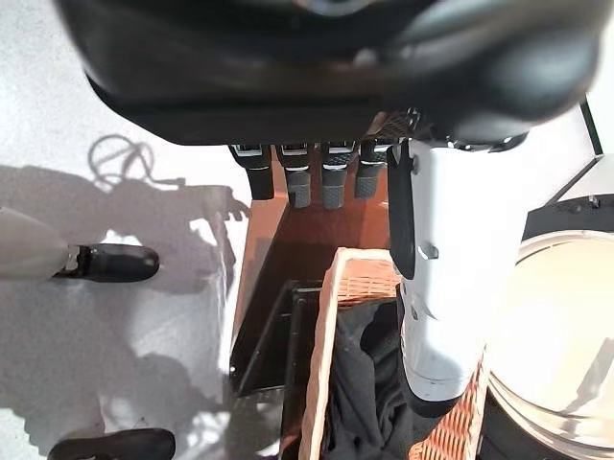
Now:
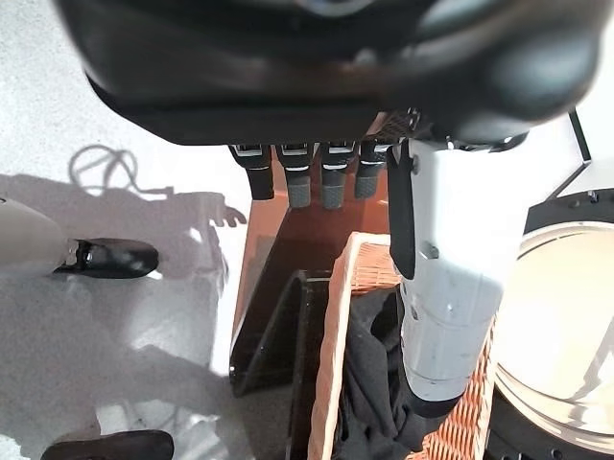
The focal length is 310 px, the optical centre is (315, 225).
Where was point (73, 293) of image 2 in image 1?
[76, 297]
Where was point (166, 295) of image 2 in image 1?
[167, 298]
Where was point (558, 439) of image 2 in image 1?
[551, 449]
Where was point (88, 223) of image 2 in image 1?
[90, 228]
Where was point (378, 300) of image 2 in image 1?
[368, 311]
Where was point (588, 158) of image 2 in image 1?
[600, 152]
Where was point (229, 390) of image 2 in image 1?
[229, 390]
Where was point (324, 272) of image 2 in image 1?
[316, 282]
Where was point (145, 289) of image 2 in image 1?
[146, 292]
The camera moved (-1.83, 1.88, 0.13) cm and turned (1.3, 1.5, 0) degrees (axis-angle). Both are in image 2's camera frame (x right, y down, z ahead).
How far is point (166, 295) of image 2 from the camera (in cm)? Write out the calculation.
Same point in image 1: (167, 298)
Lens distortion: small
Corrected for the turn = (167, 298) rotated by (-1.3, -1.5, 0) degrees = (156, 306)
Disparity in y = 306 - 295 = 11 px
Pixels from centre = 306 - 225 = 81 px
Depth = (focal length · move down - pixels from centre · move ahead) / disparity = (310 · 1.88 - 81 · 0.13) / 11 = (582.8 - 10.53) / 11 = 572.27 / 11 = 52.0 cm
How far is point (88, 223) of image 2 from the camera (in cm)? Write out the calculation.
Same point in image 1: (90, 228)
Lens distortion: small
Corrected for the turn = (90, 228) rotated by (-1.3, -1.5, 0) degrees = (77, 235)
Disparity in y = 235 - 223 = 12 px
Pixels from centre = 235 - 225 = 10 px
Depth = (focal length · move down - pixels from centre · move ahead) / disparity = (310 · 1.88 - 10 · 0.13) / 12 = (582.8 - 1.3) / 12 = 581.5 / 12 = 48.5 cm
